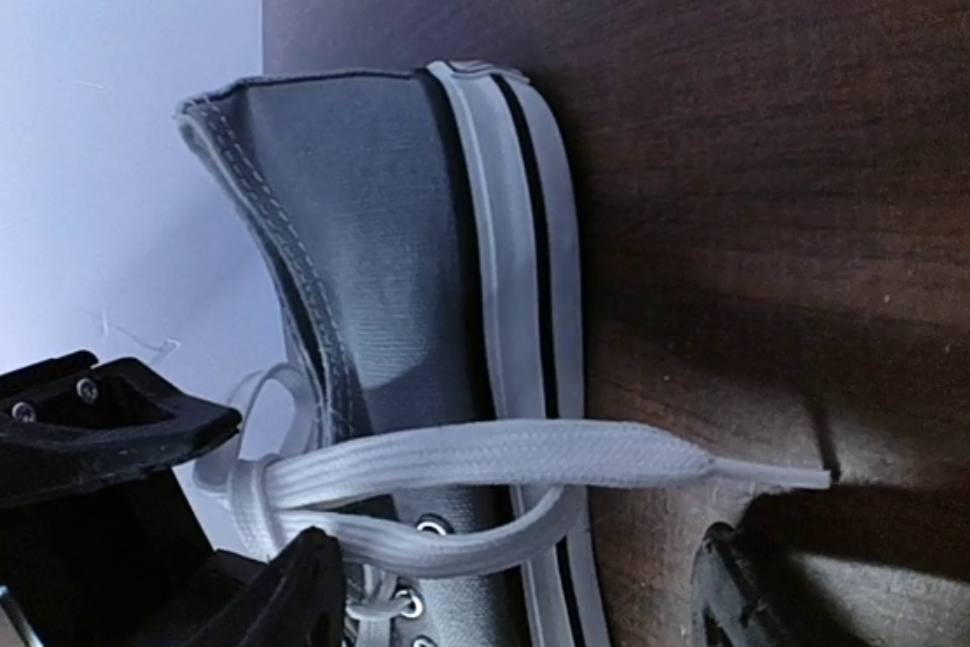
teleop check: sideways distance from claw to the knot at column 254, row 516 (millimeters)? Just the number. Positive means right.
-50
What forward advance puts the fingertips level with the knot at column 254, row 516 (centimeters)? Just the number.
0.6
